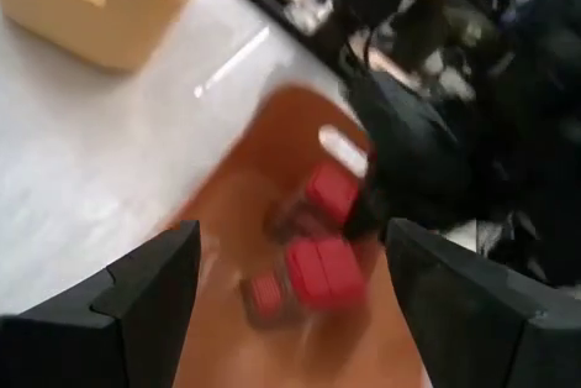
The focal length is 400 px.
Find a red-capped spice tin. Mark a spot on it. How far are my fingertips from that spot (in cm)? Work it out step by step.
Where the fingertips would meet: pixel (298, 239), depth ~ 11.0 cm
Red-capped spice tin: pixel (315, 283), depth ~ 29.2 cm
Ahead = object depth - fingertip depth = 29.2 - 11.0 = 18.2 cm
Right of the fingertips ~ 2.9 cm
Down from the fingertips ~ 6.4 cm
Total distance = sqrt(ahead**2 + right**2 + down**2) = sqrt(18.2**2 + 2.9**2 + 6.4**2) = 19.5 cm
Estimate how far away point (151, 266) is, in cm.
7.6
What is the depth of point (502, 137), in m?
0.193
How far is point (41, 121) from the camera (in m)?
0.341
